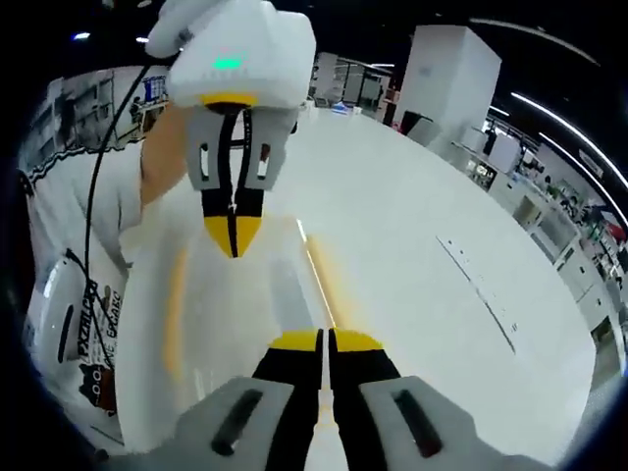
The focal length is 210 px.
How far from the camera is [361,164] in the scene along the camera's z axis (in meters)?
0.632

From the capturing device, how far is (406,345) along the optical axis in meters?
0.224

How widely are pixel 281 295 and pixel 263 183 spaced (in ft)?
0.525

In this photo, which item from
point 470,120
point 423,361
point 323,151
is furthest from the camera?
point 470,120

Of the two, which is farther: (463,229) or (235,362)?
(463,229)

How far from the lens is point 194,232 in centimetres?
30.8

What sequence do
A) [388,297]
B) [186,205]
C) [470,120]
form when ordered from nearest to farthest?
[388,297], [186,205], [470,120]

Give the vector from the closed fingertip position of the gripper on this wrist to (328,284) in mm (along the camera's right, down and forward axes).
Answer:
(-8, 7, 153)

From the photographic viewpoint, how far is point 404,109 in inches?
106.50

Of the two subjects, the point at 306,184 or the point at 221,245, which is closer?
the point at 221,245

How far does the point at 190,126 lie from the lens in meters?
0.102

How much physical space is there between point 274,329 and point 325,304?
72 millimetres

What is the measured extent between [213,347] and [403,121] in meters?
3.047

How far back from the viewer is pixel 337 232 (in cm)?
36.4

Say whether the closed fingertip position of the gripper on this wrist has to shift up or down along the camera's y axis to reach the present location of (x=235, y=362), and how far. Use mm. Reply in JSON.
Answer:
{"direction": "down", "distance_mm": 78}

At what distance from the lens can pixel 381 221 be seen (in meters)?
0.411

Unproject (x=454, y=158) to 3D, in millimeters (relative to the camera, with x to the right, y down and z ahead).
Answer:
(1930, -1205, 2486)

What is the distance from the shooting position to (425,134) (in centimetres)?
149.5

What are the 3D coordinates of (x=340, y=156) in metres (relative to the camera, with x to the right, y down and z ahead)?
(0.052, -0.278, 0.658)

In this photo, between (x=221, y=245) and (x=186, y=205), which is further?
(x=186, y=205)

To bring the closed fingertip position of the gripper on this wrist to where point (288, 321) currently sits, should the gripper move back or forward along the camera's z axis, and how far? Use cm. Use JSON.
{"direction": "forward", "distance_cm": 10.3}

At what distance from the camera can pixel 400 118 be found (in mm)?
2846

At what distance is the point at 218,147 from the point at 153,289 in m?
0.238

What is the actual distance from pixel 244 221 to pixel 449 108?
9.923 ft

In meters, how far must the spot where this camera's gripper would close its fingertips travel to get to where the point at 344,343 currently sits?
0.041

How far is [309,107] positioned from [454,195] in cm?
117.3

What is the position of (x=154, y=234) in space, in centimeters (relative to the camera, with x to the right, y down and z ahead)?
(-31.5, -0.9, 28.5)
